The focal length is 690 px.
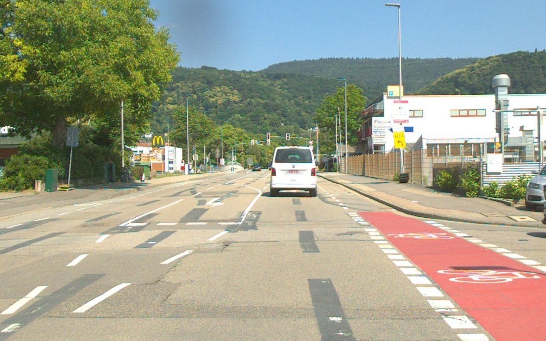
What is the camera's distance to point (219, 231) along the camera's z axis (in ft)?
48.9

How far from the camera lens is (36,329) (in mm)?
6464

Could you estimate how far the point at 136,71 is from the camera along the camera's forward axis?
123 ft

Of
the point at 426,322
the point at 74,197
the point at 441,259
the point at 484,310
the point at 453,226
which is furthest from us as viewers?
the point at 74,197

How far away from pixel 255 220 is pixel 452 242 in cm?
667

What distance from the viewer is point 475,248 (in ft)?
37.9

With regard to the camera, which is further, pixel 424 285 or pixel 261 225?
pixel 261 225

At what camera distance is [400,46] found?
3657 cm

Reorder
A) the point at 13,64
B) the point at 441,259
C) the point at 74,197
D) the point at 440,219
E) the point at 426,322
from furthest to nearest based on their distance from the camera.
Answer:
the point at 13,64 > the point at 74,197 > the point at 440,219 > the point at 441,259 > the point at 426,322

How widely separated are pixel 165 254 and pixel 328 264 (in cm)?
288

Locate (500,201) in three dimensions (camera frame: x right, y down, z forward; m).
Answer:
(6.69, 0.88, 19.85)

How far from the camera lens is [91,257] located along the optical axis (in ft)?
36.8

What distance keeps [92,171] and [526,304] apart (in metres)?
36.8

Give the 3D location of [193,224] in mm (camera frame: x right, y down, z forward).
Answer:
(-1902, 1242, 16822)

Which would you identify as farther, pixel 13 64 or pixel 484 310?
pixel 13 64

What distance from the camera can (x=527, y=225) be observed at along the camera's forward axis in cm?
1583

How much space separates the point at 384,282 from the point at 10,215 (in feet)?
55.9

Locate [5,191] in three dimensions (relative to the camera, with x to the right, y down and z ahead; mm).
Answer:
(-12505, 945, 33175)

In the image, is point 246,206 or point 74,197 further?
point 74,197

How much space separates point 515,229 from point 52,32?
25.5 meters

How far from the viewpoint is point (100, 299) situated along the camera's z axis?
25.0 ft

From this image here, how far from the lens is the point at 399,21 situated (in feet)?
120

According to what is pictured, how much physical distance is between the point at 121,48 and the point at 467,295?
3002 cm
